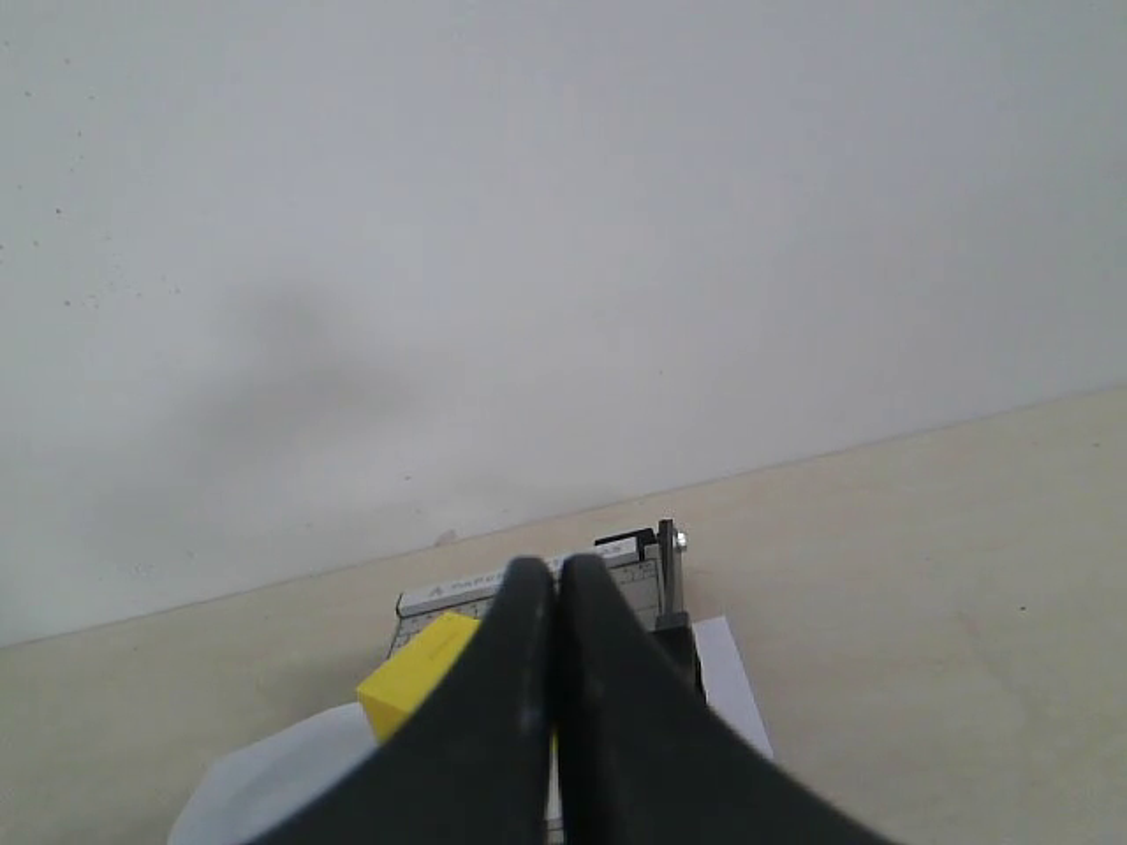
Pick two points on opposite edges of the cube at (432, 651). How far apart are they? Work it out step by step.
Physical size ≈ 6.4 cm
Endpoints: (368, 716), (468, 616)
Size in the image = sqrt((468 - 368)^2 + (716 - 616)^2) = 141 px
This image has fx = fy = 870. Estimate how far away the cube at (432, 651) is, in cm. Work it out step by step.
Depth = focal length * physical size / size in the image = 870 * 6.4 / 141 = 39.5 cm
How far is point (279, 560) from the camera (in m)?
0.755
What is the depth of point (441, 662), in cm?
40.2
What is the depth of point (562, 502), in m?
0.713
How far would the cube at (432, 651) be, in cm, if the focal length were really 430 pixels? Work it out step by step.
Depth = focal length * physical size / size in the image = 430 * 6.4 / 141 = 19.5 cm
